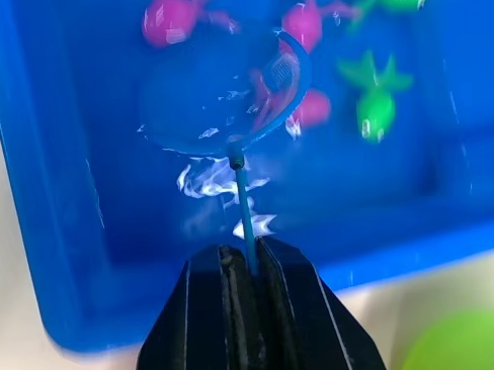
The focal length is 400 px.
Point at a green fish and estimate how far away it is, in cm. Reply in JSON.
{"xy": [376, 106], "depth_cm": 19.1}
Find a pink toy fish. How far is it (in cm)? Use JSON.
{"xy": [304, 20], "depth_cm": 18.3}
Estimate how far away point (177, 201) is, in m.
0.173
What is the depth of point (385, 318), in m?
0.206
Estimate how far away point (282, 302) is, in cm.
6.7
